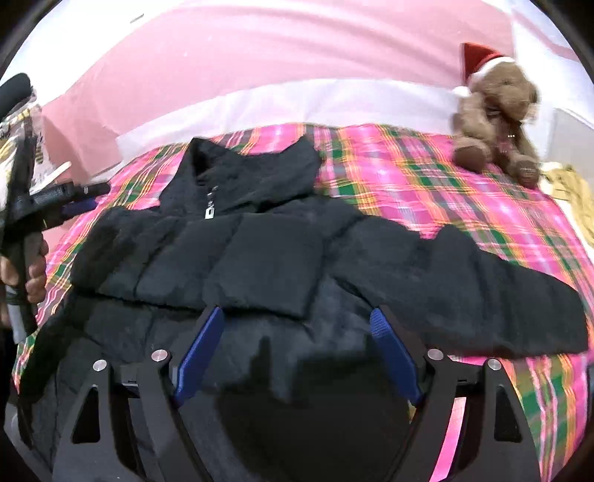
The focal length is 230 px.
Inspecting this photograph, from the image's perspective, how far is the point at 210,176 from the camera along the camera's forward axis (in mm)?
365

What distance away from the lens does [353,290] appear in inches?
8.27

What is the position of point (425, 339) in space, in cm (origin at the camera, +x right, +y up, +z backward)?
(11.5, -8.0, -16.6)

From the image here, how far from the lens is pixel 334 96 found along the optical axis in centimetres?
61.1

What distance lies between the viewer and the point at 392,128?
0.613m

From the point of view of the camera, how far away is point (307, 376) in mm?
155

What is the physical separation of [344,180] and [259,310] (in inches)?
12.80

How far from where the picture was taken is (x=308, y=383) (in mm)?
151

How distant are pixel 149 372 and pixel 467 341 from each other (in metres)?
0.218

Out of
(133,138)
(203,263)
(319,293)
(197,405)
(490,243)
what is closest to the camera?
(197,405)

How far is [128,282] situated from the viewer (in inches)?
8.71

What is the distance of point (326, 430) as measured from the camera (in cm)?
12.1

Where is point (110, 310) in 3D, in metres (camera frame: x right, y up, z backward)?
(-0.229, -0.076, -0.209)

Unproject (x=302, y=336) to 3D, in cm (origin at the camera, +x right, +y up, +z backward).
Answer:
(0.6, -7.4, -18.3)

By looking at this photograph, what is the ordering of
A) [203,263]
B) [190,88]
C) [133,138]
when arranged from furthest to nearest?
1. [133,138]
2. [190,88]
3. [203,263]

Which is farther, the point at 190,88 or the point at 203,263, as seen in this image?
the point at 190,88

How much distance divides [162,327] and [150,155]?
0.810 m

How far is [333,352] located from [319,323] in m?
0.029

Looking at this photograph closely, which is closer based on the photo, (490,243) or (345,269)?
(345,269)

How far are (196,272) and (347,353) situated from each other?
0.556 ft

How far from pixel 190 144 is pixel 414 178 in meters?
0.495

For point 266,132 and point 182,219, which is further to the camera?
point 266,132

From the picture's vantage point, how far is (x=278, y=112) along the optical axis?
0.673 metres
